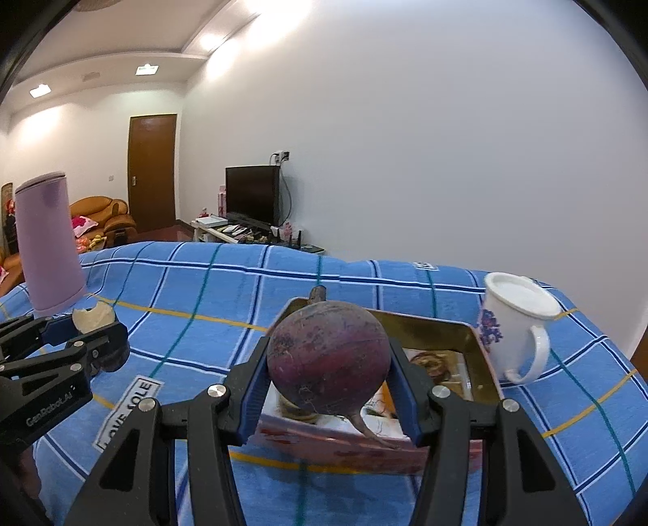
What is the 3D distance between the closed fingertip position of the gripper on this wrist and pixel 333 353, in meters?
0.047

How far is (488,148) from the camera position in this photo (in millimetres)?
832

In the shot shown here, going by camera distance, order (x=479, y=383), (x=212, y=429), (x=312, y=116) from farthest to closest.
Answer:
(x=312, y=116)
(x=479, y=383)
(x=212, y=429)

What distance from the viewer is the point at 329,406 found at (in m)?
0.086

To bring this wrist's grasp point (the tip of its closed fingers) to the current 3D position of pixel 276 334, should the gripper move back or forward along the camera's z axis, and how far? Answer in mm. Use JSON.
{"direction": "back", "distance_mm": 33}

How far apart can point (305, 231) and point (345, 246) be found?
0.359 meters

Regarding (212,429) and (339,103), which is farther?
(339,103)

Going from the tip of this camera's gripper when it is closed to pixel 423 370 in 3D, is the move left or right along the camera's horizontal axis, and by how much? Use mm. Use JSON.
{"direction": "right", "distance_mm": 37}

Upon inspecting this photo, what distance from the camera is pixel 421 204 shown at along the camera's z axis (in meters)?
1.147

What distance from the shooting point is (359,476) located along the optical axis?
13.2 centimetres

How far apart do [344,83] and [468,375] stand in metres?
1.647

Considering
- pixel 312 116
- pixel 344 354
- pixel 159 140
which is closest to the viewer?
pixel 344 354

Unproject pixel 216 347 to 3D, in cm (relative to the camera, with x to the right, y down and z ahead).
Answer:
(-11.9, 7.3, 24.2)

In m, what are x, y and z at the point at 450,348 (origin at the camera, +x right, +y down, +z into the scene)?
(0.140, 0.080, 0.251)

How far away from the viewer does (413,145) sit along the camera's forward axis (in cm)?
107.6

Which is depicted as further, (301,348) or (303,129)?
(303,129)

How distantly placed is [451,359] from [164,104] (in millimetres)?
4942

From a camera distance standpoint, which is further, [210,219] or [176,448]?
[210,219]

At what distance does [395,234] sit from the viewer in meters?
1.295

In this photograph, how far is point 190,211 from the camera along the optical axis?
3.318m

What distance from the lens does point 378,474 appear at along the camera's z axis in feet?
0.436

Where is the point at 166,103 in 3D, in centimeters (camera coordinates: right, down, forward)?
(-276.1, -302.0, 279.6)

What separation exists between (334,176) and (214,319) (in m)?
1.369

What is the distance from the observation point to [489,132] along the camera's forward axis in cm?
79.9

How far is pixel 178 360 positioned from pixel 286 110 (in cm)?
192.6

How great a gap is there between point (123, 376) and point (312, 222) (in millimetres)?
1582

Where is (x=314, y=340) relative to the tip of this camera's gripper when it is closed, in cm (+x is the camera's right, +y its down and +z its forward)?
(-0.5, -1.5, -4.4)
